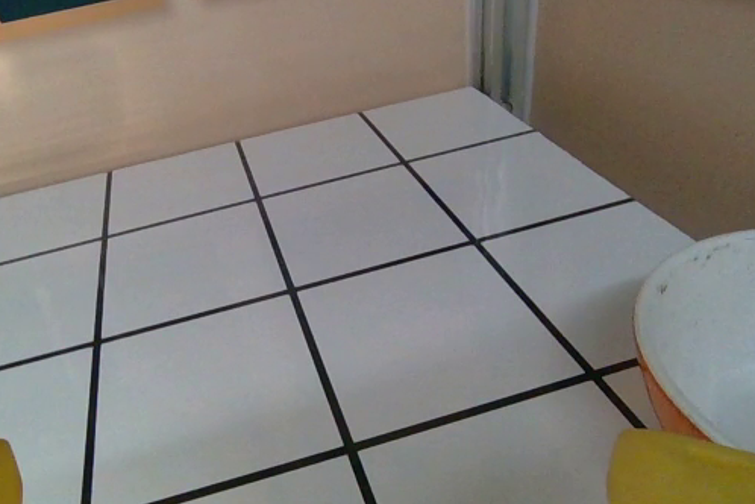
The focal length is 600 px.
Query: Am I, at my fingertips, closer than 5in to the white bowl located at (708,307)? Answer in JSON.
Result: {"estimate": false}
